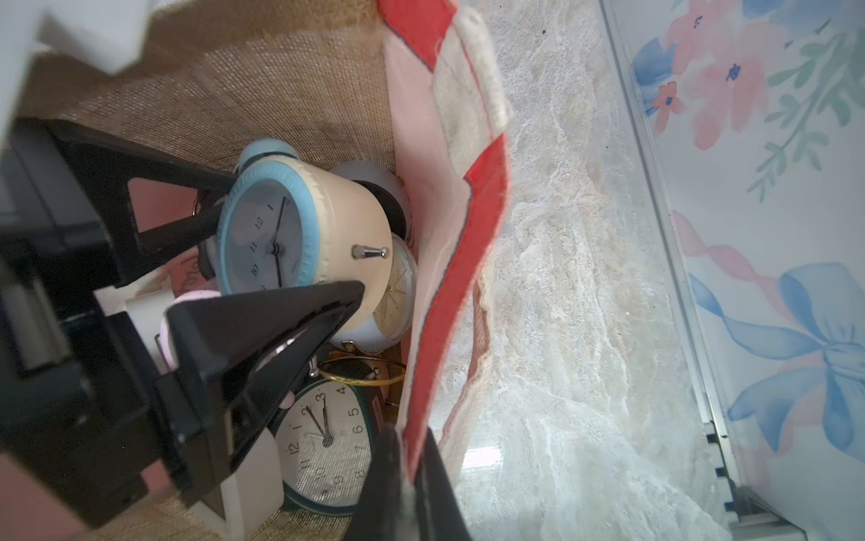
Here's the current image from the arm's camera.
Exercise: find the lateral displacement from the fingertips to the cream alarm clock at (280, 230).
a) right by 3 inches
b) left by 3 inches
b
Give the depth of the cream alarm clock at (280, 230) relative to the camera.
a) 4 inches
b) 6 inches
b
